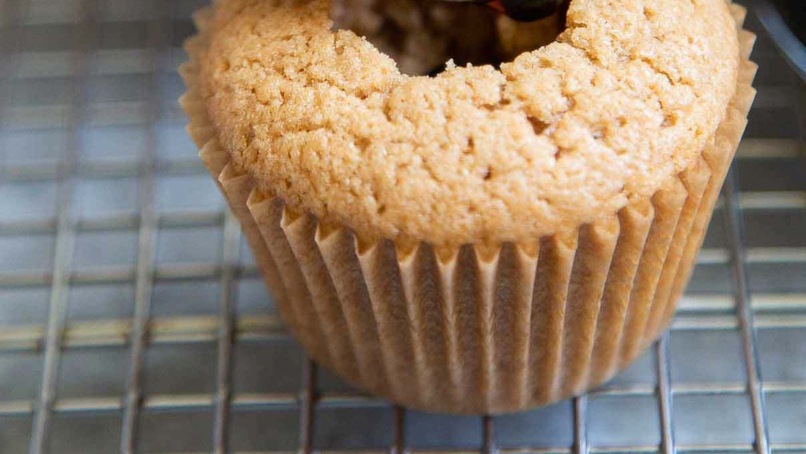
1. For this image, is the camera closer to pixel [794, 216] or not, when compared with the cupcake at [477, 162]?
nope
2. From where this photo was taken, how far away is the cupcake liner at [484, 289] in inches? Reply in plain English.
Along the camera's viewing axis, the cupcake liner at [484, 289] is 9.6 inches out.
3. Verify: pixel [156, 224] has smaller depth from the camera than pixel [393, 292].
nope
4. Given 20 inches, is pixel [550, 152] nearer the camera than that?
yep
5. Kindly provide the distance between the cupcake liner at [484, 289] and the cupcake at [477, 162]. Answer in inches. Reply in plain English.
Measured point to point, the cupcake liner at [484, 289] and the cupcake at [477, 162] are 0.6 inches apart.
